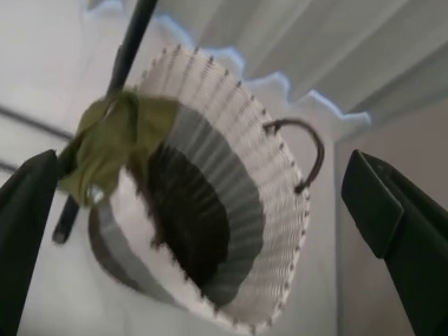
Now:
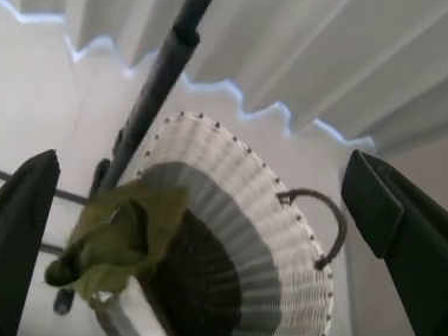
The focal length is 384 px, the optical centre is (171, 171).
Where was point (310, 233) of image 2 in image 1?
[291, 160]
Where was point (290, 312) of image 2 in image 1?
[270, 239]
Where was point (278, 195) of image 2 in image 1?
[264, 126]
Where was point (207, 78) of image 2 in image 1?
[210, 43]
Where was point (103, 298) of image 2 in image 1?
[96, 198]
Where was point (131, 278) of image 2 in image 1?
[122, 171]
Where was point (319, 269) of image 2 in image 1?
[298, 193]
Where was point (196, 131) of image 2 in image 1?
[192, 68]
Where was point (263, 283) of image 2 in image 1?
[249, 219]
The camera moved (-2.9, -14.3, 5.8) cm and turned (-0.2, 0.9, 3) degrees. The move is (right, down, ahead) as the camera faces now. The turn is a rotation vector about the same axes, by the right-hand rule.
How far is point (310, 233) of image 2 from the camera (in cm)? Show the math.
In image 1: (291, 160)
Lens distortion: small
With the camera's turn undone = (291, 160) rotated by (0.2, -0.9, -3) degrees = (284, 153)
Disparity in y = 153 - 233 = -80 px
Pixels from centre = 153 - 171 = -18 px
Depth = (focal length * move down - pixels from centre * move ahead) / disparity = (384 * (-14.3) - (-18) * 5.8) / (-80) = (-5491.2 - (-104.4)) / (-80) = -5386.8 / (-80) = 67.3 cm
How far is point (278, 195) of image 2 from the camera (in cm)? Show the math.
In image 1: (264, 126)
Lens distortion: small
With the camera's turn undone = (264, 126) rotated by (0.2, -0.9, -3) degrees = (255, 120)
Disparity in y = 120 - 195 = -75 px
Pixels from centre = 120 - 171 = -51 px
Depth = (focal length * move down - pixels from centre * move ahead) / disparity = (384 * (-14.3) - (-51) * 5.8) / (-75) = (-5491.2 - (-295.8)) / (-75) = -5195.4 / (-75) = 69.3 cm
